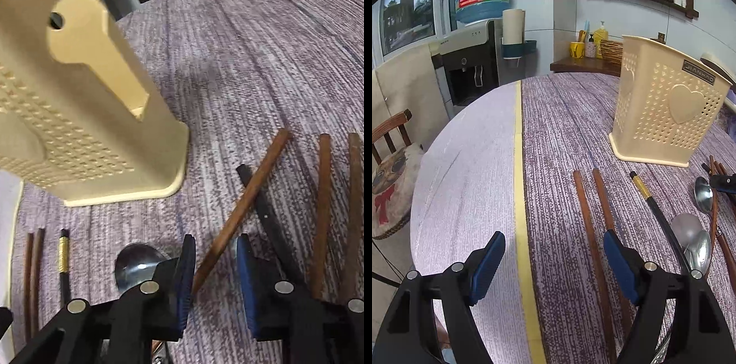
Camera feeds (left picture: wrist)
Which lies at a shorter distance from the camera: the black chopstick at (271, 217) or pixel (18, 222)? the black chopstick at (271, 217)
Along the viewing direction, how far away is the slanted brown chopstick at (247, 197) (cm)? about 13.2 cm
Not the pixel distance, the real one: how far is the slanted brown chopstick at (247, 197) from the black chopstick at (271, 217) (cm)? about 1.7 cm
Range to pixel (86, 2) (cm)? about 9.3 cm
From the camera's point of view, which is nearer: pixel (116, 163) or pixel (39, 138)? pixel (39, 138)
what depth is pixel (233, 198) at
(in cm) about 14.3 cm
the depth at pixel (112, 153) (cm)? about 12.7 cm
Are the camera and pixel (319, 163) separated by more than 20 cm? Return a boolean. false
